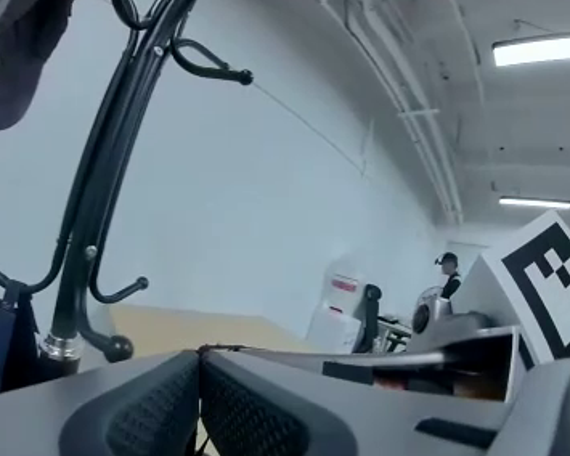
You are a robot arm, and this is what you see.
the spot at (219, 419) vs the spot at (309, 140) closest: the spot at (219, 419)
the spot at (387, 273) z distance from camera: 3.4 meters
distance between the spot at (370, 217) and the spot at (309, 140): 1.3 meters
nearer of the spot at (171, 342) and the spot at (378, 363): the spot at (378, 363)
estimated depth of the spot at (251, 132): 1.4 meters
the spot at (387, 273) / the spot at (171, 342) distance: 3.2 meters
depth reading for the spot at (370, 217): 2.8 meters
